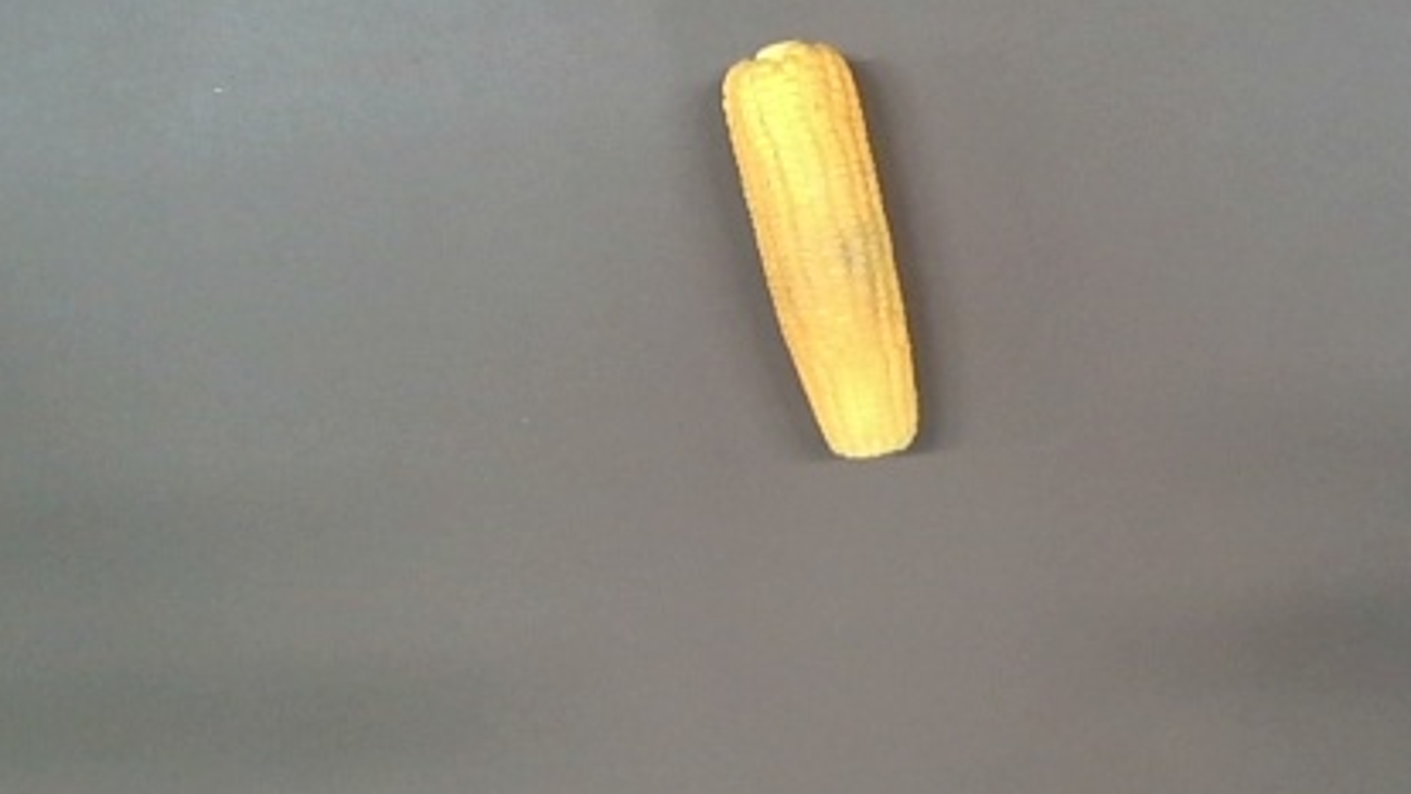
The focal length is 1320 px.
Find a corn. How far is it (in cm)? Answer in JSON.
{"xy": [799, 134], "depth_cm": 47.0}
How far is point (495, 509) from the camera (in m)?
0.55
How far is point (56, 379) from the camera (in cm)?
54.5
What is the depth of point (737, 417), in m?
0.54
